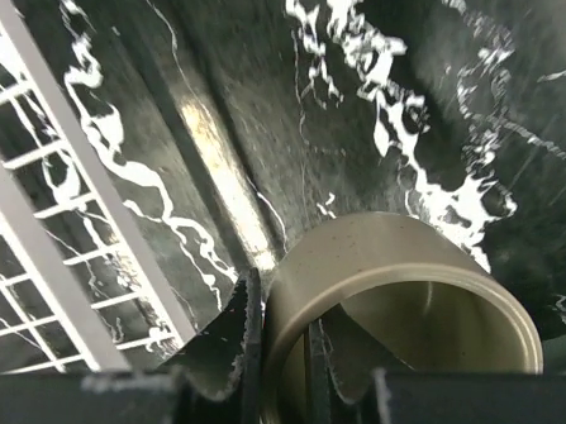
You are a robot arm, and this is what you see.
[request] Depth reading at the spot at pixel (29, 353), in centimeters? Reply in plain English.
[reply] About 33.4 centimeters from the camera.
[request] Based on this photo, what's the distance between the spot at pixel (219, 379) and the spot at pixel (82, 155), in centimeters? Reply in plain English.
[reply] It's about 16.1 centimeters.
[request] Judging from the image, how far is the spot at pixel (534, 12) from the spot at pixel (29, 353), in centimeters? Reply in plain English.
[reply] It comes to 35.4 centimeters.
[request] Tell me how far into the scene the spot at pixel (491, 230) sits, measured from the camera. In centimeters, please. Reply in plain English.
[reply] 24.8 centimeters from the camera.
[request] Quick one: depth of the spot at pixel (557, 330), in centimeters? Reply in plain English.
[reply] About 26.4 centimeters.
[request] Work out how much farther the spot at pixel (63, 105) lies from the camera than the spot at pixel (219, 379) does. In centimeters, please. Reply in plain English.
[reply] The spot at pixel (63, 105) is 13.3 centimeters farther back.
[request] Can you tell how far the spot at pixel (534, 12) is from the camera, in centimeters? Reply in plain English.
[reply] About 20.7 centimeters.
[request] Can you tell how far the spot at pixel (82, 155) is from the camera, in centimeters? Reply in plain English.
[reply] 20.8 centimeters.
